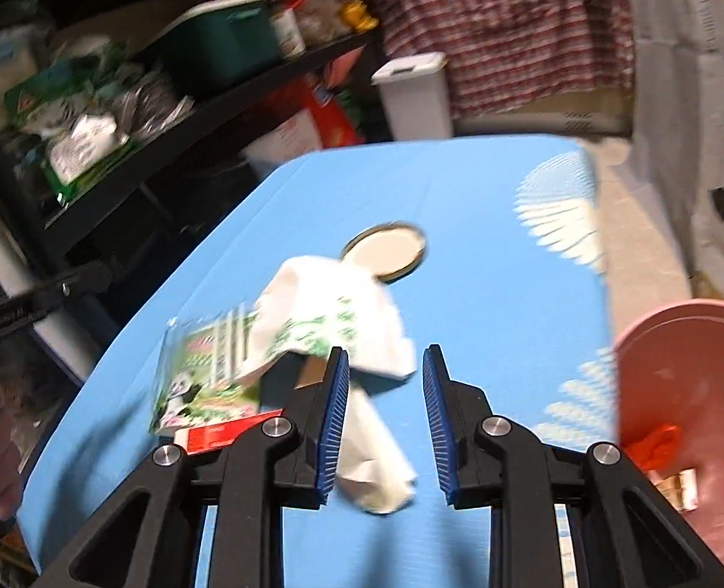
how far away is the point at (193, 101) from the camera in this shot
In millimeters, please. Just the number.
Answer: 540
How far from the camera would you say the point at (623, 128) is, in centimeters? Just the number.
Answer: 93.9
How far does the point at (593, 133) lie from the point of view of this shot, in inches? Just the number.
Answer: 39.9
